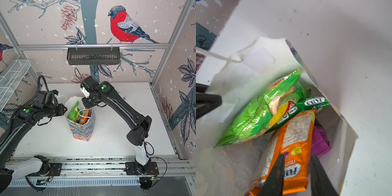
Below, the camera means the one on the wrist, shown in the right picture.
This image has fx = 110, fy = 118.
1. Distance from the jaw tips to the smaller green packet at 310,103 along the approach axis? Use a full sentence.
Along the tool axis, the smaller green packet at 310,103 sits beyond the tool tip by 12.8 centimeters.
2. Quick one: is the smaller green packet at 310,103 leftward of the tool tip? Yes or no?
no
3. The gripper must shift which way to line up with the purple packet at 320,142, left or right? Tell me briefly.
The purple packet at 320,142 lies to the gripper's right.
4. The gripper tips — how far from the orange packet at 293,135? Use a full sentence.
From the fingertips, the distance to the orange packet at 293,135 comes to 8.6 centimeters.
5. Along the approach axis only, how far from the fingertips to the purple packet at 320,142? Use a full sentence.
Counting only the direction the gripper points, the purple packet at 320,142 is ahead of the jaw tips by 8.5 centimeters.
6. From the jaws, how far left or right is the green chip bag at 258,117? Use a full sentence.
The side offset from the fingertips to the green chip bag at 258,117 works out to 6.3 centimeters left.
